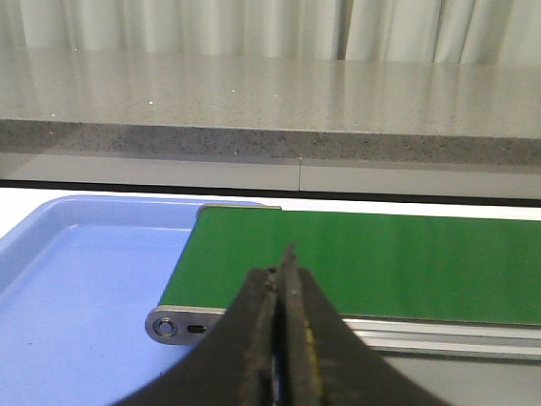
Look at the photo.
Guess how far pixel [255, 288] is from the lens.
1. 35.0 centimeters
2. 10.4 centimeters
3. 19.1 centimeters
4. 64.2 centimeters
2. 10.4 centimeters
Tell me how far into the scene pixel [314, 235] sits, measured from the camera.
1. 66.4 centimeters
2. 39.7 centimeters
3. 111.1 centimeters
2. 39.7 centimeters
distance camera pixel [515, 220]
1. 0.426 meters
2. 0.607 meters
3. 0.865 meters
1. 0.426 meters
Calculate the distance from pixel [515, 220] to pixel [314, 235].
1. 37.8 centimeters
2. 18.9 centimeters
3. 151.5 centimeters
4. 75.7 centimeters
2. 18.9 centimeters
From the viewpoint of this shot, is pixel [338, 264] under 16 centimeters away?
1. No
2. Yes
1. No
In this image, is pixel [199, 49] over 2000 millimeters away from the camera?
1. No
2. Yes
1. No
